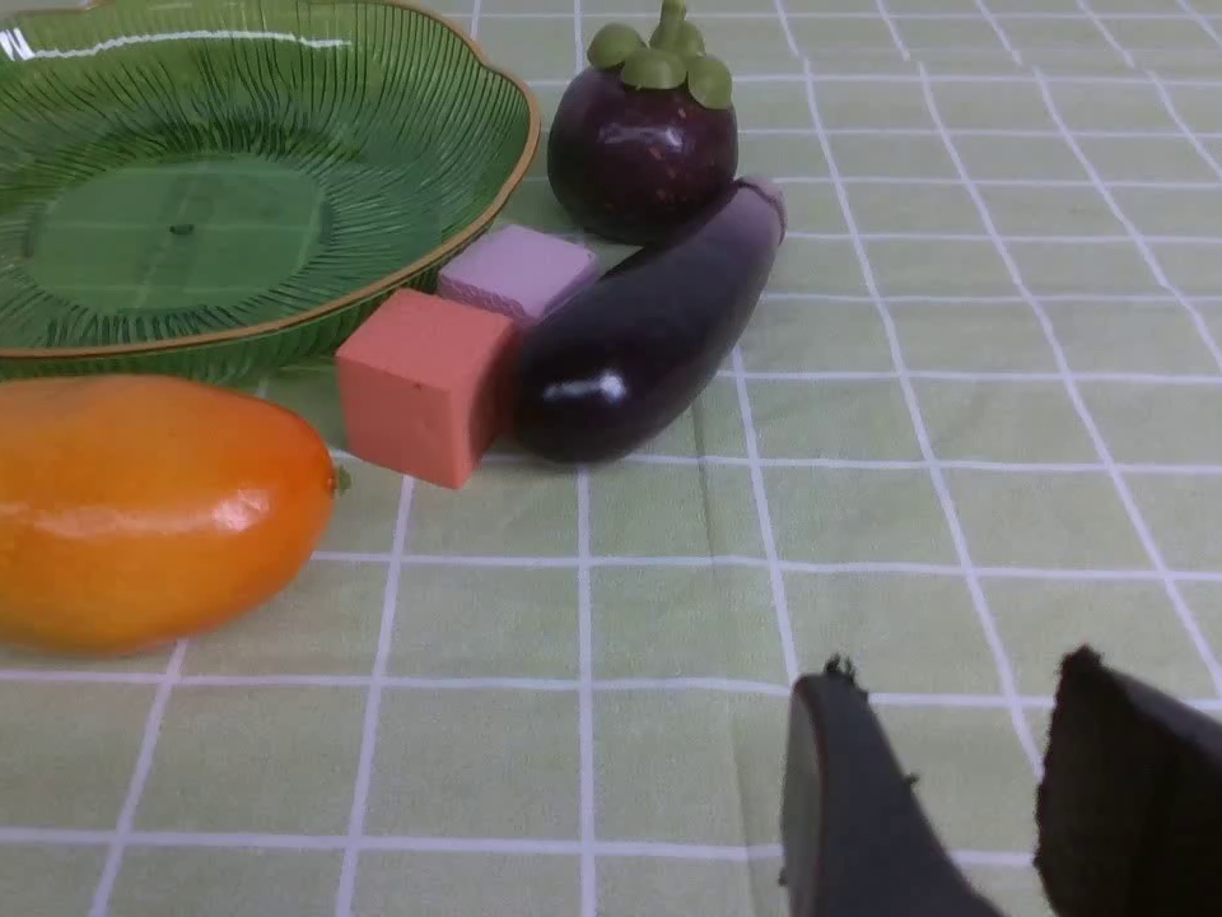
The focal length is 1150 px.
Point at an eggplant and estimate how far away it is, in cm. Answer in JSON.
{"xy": [620, 358], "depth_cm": 28.9}
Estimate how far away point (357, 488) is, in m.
0.310
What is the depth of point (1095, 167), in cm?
43.1
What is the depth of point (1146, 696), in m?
0.100
